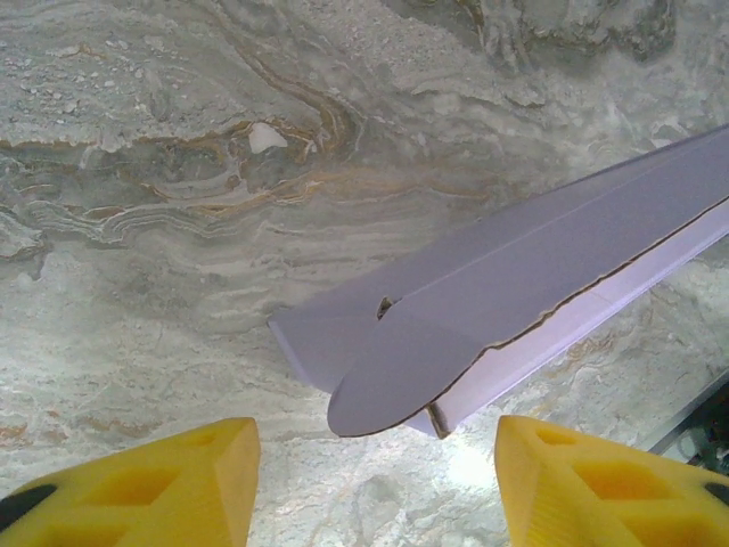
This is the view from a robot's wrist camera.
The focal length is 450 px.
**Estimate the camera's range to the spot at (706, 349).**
387 millimetres.

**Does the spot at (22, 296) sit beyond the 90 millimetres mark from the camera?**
Yes.

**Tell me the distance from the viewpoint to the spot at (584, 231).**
122 millimetres.

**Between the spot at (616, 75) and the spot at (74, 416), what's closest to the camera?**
The spot at (74, 416).

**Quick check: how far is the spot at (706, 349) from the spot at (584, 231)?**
364 millimetres.

